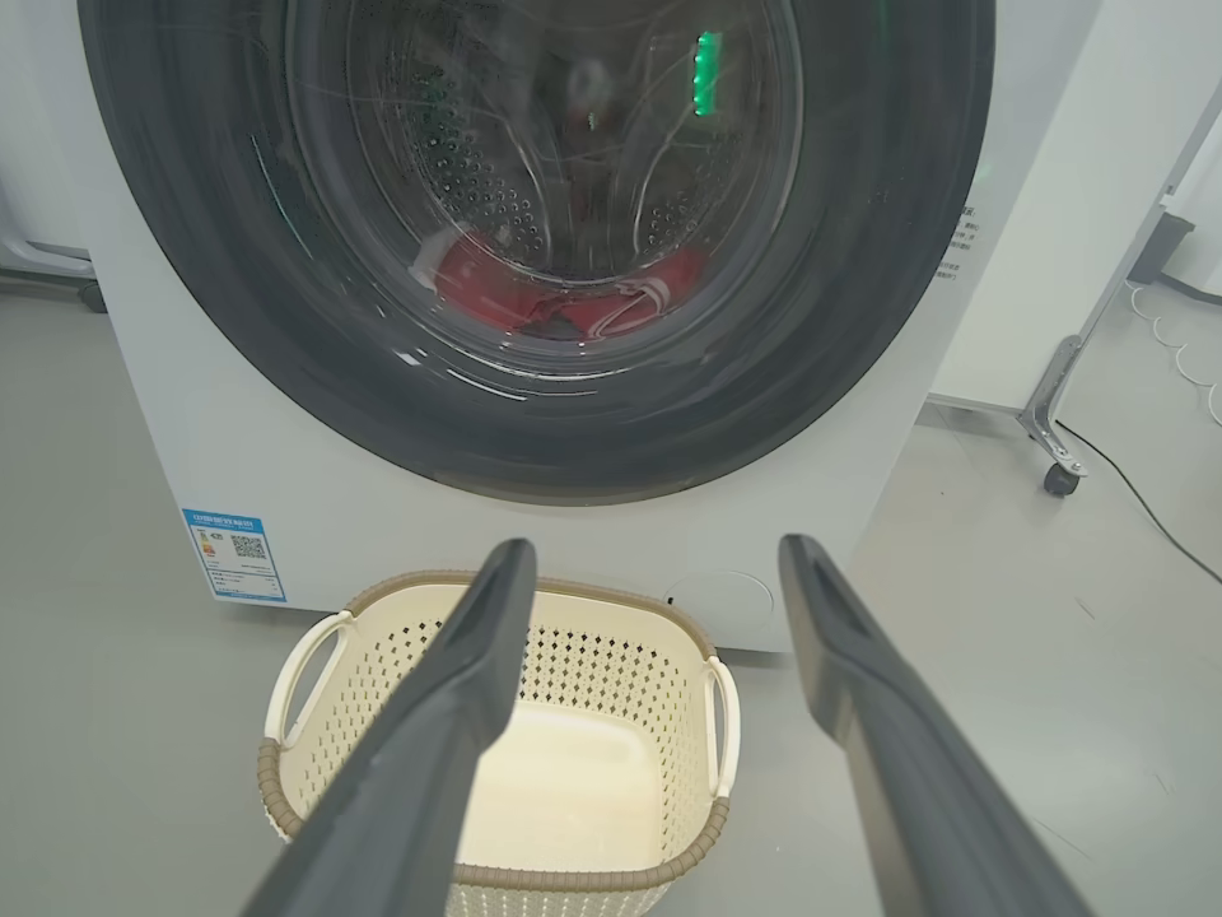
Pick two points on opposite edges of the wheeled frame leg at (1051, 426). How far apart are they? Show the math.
True span ≈ 24.8 cm
Endpoints: (1050, 361), (1054, 495)
Span in the image = √((1054 - 1050)² + (495 - 361)²) = 134 px
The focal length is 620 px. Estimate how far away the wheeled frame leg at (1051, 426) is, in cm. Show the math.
Depth = focal length · true span / span in the image = 620 · 24.8 / 134 = 114.7 cm
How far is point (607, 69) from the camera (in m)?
0.389
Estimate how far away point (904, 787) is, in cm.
6.3
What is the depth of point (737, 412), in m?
0.417
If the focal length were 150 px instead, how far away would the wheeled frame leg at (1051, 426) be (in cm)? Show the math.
Depth = focal length · true span / span in the image = 150 · 24.8 / 134 = 27.8 cm
